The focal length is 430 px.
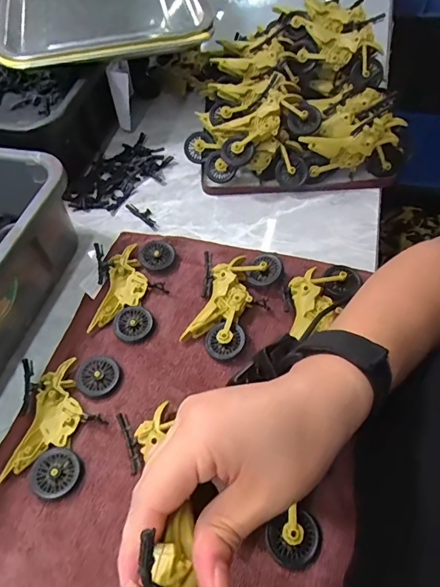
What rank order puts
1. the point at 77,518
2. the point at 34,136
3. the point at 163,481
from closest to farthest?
the point at 163,481
the point at 77,518
the point at 34,136

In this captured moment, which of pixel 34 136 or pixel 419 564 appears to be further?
pixel 34 136

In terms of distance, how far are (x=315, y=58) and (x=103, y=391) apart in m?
0.472

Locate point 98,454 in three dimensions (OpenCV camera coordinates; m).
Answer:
(-0.098, 0.130, 0.353)

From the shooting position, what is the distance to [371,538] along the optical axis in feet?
0.888

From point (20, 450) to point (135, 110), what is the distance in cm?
49.1

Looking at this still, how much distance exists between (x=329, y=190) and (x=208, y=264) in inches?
7.34

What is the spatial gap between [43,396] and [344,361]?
267mm

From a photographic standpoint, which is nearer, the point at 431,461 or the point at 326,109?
the point at 431,461

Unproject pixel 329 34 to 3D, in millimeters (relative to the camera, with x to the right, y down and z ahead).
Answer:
(136, -321, 535)

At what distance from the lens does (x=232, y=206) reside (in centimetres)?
52.0

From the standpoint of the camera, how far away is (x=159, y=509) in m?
0.177

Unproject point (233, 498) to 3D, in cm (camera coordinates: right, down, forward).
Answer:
(0.6, 8.9, 18.7)

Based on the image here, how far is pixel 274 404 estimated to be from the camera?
198 millimetres

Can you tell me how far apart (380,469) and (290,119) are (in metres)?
0.382

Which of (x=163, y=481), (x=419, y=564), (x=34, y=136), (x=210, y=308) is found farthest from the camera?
(x=34, y=136)

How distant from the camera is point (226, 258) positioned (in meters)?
0.462

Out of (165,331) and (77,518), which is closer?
(77,518)

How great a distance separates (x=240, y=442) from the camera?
188 mm

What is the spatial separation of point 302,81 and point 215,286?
0.313 metres

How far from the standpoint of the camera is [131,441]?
0.345 m

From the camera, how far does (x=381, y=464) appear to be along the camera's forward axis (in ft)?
0.934

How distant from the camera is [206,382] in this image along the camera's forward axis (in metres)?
0.379
